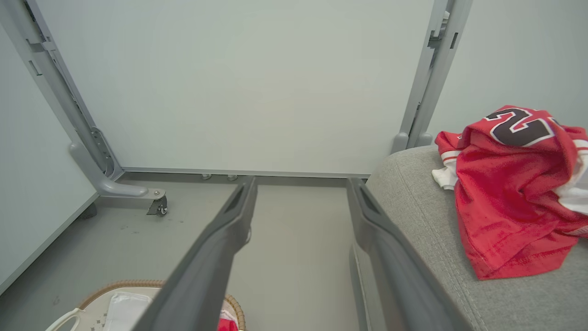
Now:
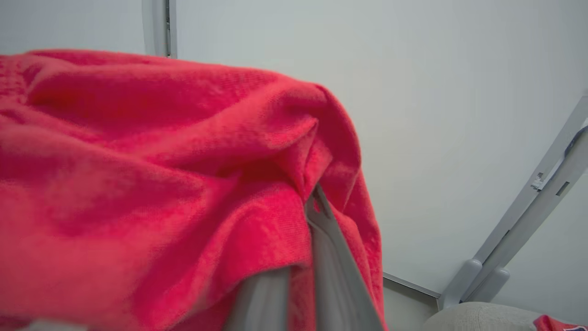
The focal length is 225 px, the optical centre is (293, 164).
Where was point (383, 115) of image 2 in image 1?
[282, 16]
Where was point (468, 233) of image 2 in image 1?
[389, 111]
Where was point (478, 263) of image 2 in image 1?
[405, 134]
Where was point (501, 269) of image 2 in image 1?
[424, 134]
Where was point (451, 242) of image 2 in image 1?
[378, 123]
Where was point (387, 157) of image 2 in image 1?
[300, 60]
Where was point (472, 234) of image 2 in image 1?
[393, 110]
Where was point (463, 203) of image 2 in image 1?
[377, 83]
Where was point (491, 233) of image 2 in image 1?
[407, 103]
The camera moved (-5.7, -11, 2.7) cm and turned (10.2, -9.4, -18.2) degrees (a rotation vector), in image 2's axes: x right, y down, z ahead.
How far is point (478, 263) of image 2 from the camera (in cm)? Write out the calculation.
Match in image 1: (405, 134)
Lens distortion: too large to triangulate
Estimated depth ≈ 55.7 cm
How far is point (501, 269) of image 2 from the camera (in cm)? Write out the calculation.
Match in image 1: (424, 134)
Lens distortion: too large to triangulate
Estimated depth ≈ 54.6 cm
